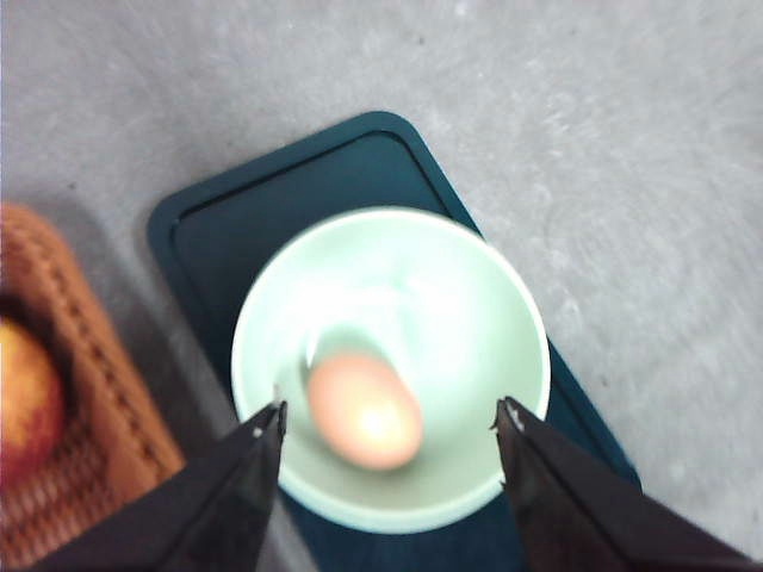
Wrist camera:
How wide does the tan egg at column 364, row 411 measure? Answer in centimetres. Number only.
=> 6.6
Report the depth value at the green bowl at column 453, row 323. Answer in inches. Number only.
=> 11.4
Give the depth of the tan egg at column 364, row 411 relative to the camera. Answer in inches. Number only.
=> 10.0
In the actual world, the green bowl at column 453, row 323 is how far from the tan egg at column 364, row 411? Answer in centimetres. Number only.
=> 7.0
